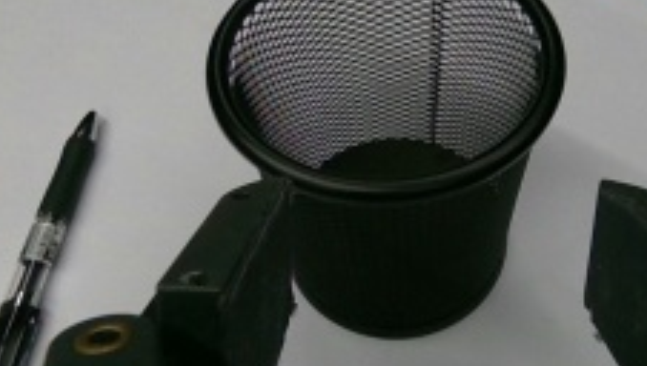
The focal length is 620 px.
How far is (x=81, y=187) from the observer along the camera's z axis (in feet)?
0.860

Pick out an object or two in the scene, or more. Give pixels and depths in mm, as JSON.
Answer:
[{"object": "cup", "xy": [396, 141], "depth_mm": 251}]

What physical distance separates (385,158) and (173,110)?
0.100 m

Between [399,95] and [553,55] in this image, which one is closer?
[553,55]

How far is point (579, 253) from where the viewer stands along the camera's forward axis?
0.733ft

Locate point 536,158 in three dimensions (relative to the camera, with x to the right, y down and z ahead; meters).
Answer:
(0.088, -0.010, 0.249)

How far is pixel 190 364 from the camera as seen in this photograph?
2.81 inches

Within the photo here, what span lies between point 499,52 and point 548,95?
0.150 ft

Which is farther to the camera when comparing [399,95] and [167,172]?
[167,172]

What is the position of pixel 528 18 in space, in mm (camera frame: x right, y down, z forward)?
(55, -44, 161)

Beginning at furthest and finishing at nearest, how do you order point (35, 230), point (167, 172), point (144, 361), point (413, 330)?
point (167, 172) > point (35, 230) > point (413, 330) > point (144, 361)

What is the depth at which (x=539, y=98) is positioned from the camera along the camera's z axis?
0.469 ft

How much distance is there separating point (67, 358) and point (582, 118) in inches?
9.41

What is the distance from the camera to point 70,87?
29.9 cm

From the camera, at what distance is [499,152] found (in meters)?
0.136

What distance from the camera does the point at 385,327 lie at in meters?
0.209

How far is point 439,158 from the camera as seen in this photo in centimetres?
24.5

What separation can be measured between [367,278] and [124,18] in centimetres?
21.4
